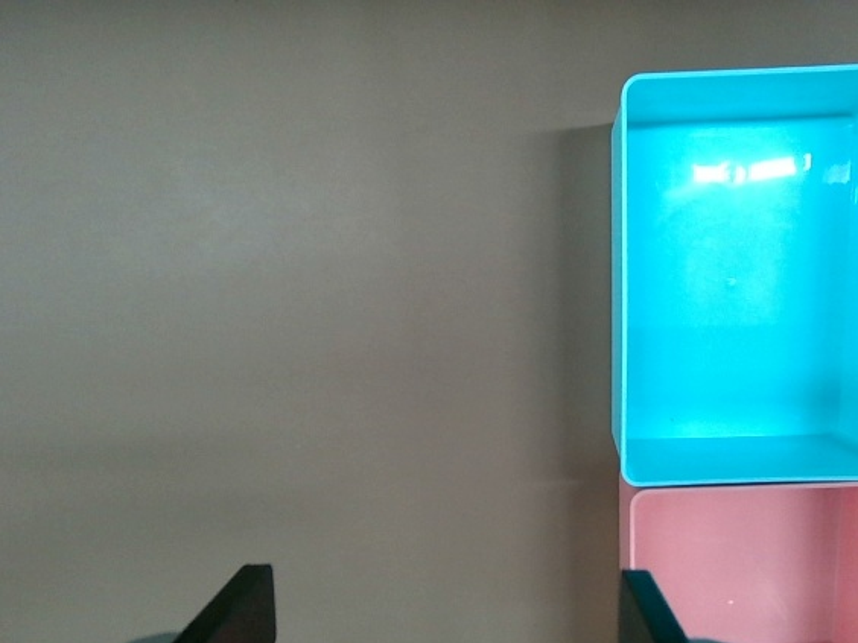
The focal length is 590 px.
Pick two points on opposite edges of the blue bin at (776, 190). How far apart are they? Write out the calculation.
Actual size ~ 32.2 cm
Edges: (781, 69), (781, 481)
Size in pixels = 481 - 69 = 412 px
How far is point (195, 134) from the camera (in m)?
0.543
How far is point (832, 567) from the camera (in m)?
0.593
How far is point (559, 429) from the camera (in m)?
0.578
